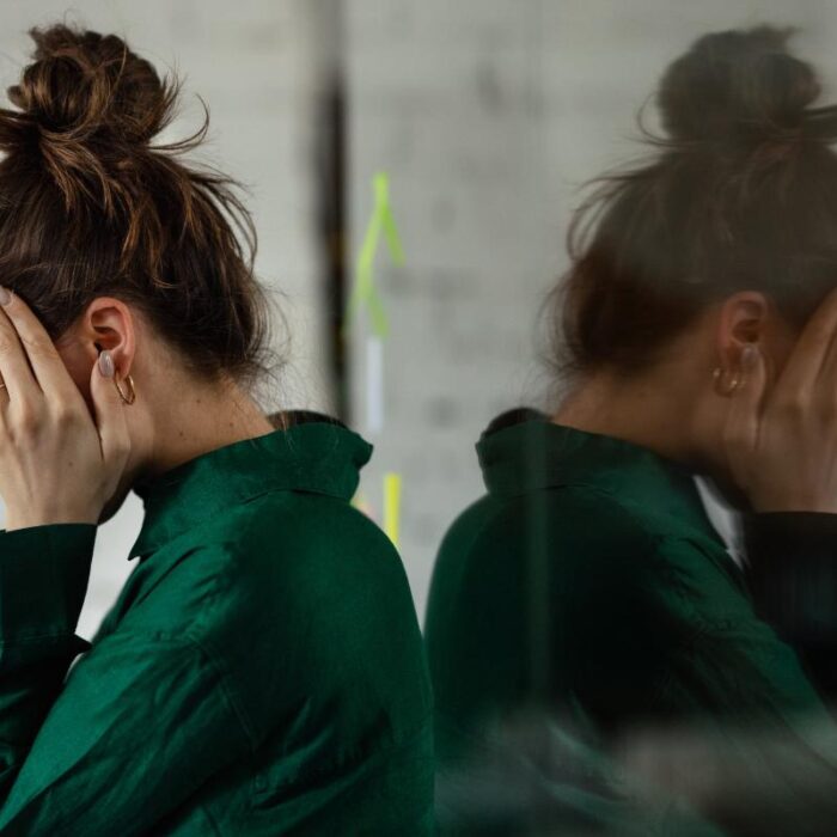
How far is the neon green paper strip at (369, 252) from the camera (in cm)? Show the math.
Edges: (384, 172), (352, 317)
Physical size: about 11.5 cm
Apparent size = sqrt((384 - 352)^2 + (317 - 172)^2) = 148 px
Focal length: about 3920 px
Depth = focal length * physical size / apparent size = 3920 * 11.5 / 148 = 304.6 cm
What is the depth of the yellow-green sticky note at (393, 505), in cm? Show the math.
Edges: (393, 472), (392, 543)
Physical size: about 5.5 cm
Apparent size = sqrt((393 - 392)^2 + (543 - 472)^2) = 71 px
Depth = focal length * physical size / apparent size = 3920 * 5.5 / 71 = 303.7 cm
